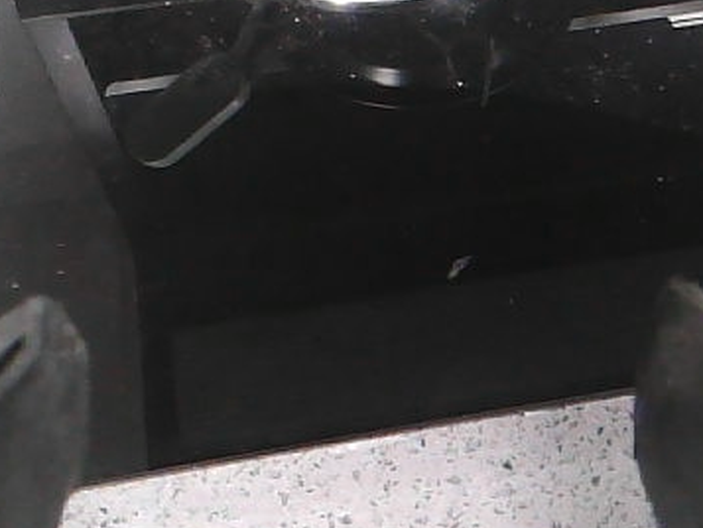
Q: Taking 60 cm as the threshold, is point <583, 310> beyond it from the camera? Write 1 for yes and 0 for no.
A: 0
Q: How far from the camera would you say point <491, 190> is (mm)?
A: 312 mm, roughly.
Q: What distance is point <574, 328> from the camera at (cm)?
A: About 29.3 cm from the camera.
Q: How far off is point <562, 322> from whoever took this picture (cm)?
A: Depth: 29.4 cm.
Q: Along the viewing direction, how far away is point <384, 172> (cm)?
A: 31.6 cm, roughly.
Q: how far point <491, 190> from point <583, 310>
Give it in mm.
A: About 49 mm, straight-line.
